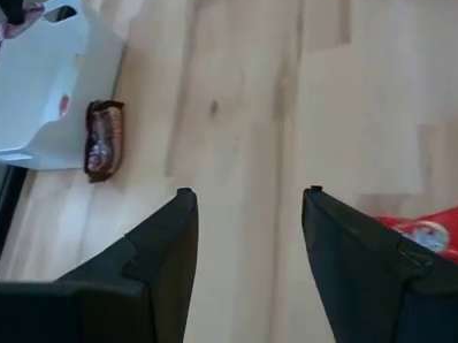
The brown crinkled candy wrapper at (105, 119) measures 3.7 cm across.
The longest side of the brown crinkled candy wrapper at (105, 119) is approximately 8.5 cm.
